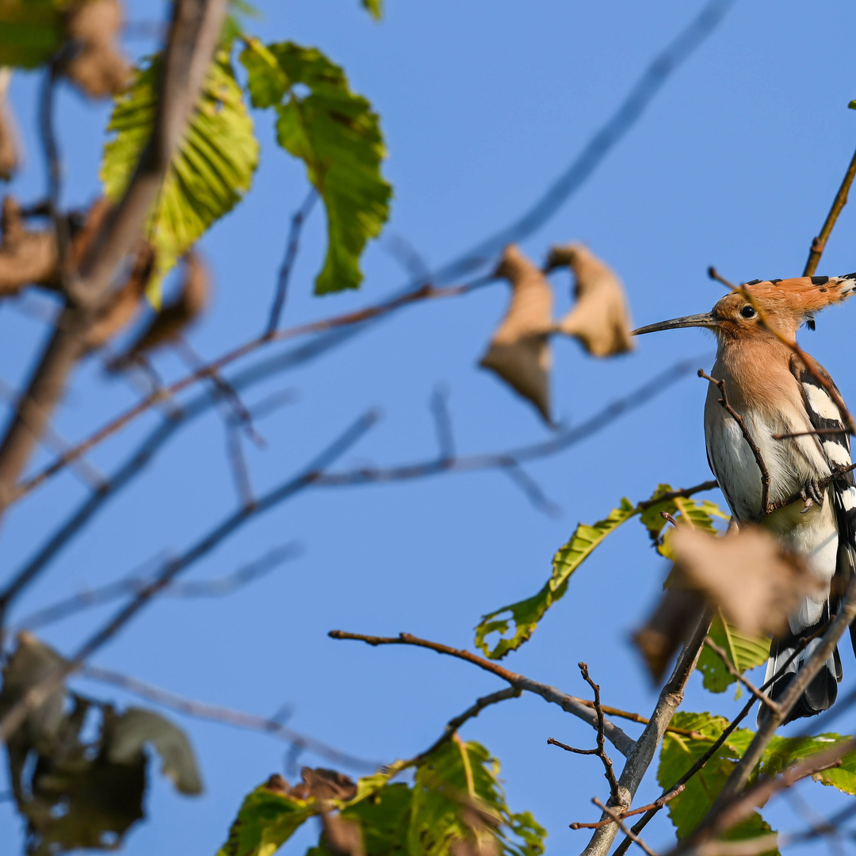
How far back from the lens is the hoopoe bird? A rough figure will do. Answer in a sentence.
The hoopoe bird sits 122 cm from the camera.
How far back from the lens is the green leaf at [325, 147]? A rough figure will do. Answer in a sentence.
The green leaf at [325, 147] sits 82 cm from the camera.
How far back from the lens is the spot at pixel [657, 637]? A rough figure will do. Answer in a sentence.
The spot at pixel [657, 637] sits 65 cm from the camera.
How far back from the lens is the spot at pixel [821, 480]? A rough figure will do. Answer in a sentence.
The spot at pixel [821, 480] sits 120 cm from the camera.
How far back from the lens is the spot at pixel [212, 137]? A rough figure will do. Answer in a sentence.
The spot at pixel [212, 137] sits 80 cm from the camera.
